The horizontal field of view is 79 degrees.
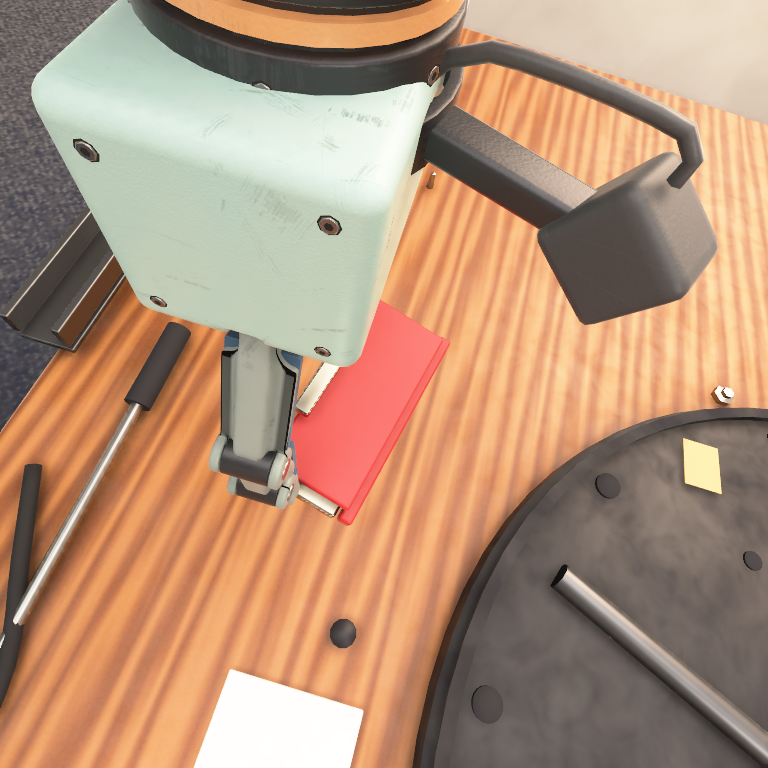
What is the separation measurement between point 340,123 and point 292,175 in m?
0.013

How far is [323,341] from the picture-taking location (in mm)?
111

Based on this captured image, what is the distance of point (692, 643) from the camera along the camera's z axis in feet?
1.190

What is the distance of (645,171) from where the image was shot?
8.5 cm

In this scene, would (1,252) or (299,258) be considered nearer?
(299,258)

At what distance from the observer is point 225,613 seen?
1.144ft

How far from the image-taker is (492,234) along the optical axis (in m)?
0.566

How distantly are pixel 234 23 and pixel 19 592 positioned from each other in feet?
1.310

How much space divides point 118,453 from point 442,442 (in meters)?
0.279

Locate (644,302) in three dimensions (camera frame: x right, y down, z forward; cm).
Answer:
(5.0, -1.6, 9.0)

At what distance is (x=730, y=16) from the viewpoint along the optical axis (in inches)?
73.66

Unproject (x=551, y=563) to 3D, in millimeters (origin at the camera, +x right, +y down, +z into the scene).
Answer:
(134, 143, 374)

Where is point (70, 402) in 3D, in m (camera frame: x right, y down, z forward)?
(-0.268, 0.016, 0.401)

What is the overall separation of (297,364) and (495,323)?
398 millimetres

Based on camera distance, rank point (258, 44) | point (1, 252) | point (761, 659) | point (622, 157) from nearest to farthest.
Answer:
point (258, 44) < point (761, 659) < point (622, 157) < point (1, 252)

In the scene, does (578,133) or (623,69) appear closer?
(578,133)

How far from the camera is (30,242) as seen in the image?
1.320m

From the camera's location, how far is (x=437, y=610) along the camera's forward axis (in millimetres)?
372

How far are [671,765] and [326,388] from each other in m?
0.356

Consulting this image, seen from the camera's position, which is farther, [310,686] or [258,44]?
[310,686]

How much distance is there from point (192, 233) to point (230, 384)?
0.067 meters

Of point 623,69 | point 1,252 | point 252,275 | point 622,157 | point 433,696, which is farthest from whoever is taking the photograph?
point 623,69

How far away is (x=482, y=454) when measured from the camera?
43.7 cm
